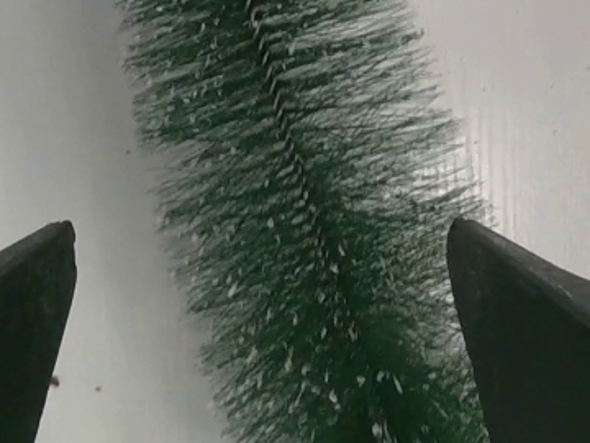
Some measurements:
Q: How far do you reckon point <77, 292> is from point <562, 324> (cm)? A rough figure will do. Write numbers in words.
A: twenty-four centimetres
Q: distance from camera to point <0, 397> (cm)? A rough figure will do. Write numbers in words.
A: eleven centimetres
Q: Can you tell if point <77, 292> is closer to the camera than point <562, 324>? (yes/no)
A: no
